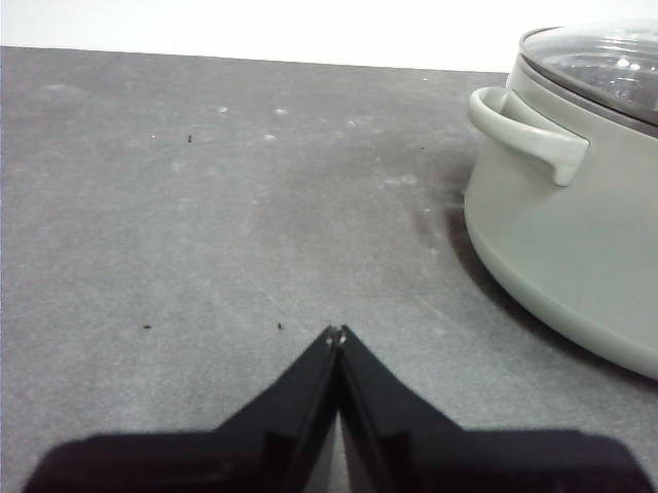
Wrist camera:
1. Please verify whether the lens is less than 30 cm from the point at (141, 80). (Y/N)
N.
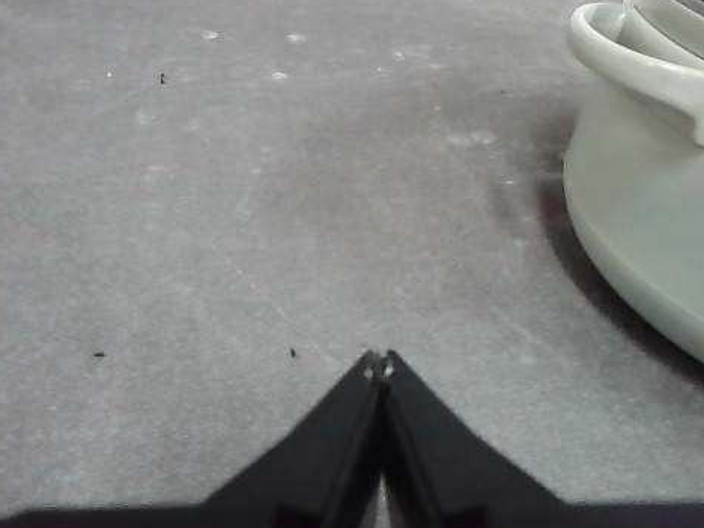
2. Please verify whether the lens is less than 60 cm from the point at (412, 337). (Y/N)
Y.
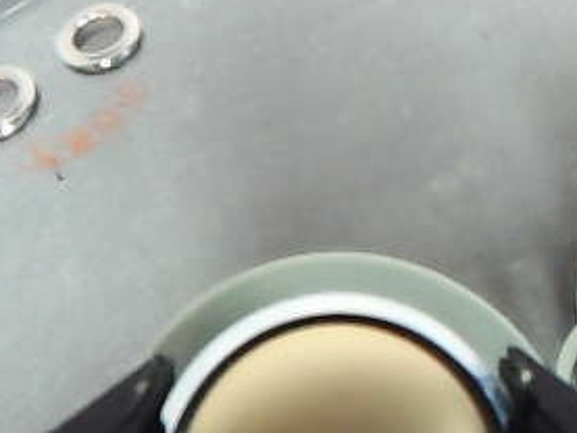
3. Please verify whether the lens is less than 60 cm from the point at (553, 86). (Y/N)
Y.
